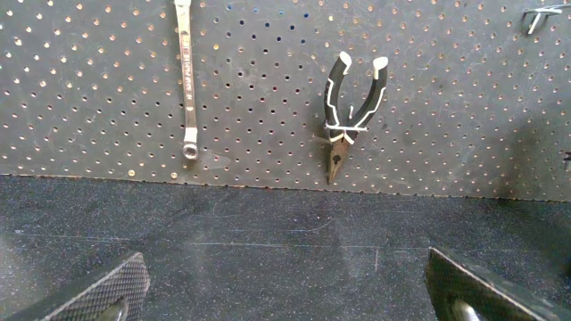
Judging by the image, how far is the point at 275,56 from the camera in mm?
305

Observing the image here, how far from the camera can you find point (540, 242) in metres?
0.341

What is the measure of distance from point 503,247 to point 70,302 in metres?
0.408

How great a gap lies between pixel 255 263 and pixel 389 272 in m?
0.132

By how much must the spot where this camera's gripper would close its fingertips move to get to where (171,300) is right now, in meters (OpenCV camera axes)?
(-0.088, 0.079, 0.139)

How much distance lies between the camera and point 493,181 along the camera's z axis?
1.304ft

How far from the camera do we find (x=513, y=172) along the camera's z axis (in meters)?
0.392

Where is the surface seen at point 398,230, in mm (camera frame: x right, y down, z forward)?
(138, 80, 334)

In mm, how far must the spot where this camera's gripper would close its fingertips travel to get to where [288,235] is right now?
220

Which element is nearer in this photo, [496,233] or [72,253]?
[72,253]

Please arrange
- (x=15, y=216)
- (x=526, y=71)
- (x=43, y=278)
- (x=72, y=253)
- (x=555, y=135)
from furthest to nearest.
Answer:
(x=555, y=135)
(x=526, y=71)
(x=15, y=216)
(x=72, y=253)
(x=43, y=278)

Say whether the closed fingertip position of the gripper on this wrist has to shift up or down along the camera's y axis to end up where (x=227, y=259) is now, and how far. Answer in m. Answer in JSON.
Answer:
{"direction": "down", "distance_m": 0.058}

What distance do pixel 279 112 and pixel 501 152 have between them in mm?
298

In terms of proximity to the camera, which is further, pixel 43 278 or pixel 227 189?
pixel 227 189

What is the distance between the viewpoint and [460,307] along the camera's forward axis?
0.239 feet

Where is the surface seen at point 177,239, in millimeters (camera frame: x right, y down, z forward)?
(-103, 79, 291)

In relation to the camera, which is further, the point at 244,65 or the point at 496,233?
the point at 496,233

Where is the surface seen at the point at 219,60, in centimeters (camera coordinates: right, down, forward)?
(-6.3, -10.7, 30.4)

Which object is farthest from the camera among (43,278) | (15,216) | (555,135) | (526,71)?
(555,135)

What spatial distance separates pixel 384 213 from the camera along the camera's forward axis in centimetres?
35.9

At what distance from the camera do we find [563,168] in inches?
15.52

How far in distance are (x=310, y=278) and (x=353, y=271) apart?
0.045m

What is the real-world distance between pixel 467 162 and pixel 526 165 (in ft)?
0.285

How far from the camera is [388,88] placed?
1.079 ft

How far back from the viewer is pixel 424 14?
29.6 centimetres

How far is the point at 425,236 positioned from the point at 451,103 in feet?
0.524

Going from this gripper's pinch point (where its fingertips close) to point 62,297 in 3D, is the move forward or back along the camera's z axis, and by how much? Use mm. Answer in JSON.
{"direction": "back", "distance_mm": 27}
